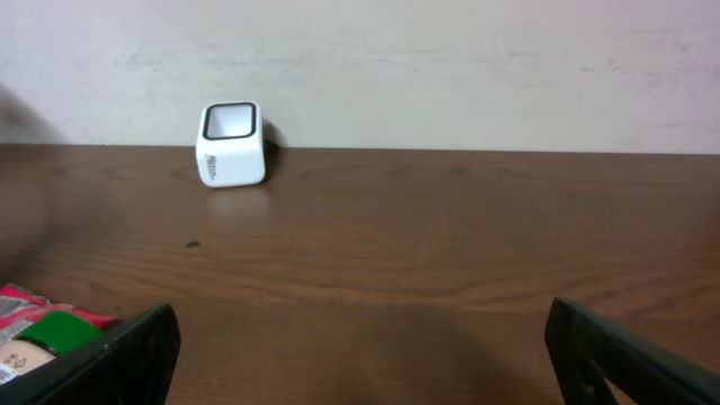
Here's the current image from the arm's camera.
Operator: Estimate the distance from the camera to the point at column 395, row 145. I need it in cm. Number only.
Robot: 60.6
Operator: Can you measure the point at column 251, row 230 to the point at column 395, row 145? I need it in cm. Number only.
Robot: 29.0
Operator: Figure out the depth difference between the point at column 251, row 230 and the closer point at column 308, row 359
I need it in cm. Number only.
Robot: 14.5
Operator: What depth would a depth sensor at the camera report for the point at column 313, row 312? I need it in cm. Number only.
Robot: 31.5
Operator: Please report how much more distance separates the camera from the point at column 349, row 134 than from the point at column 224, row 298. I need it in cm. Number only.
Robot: 27.4
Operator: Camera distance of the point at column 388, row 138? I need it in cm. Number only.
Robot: 60.1
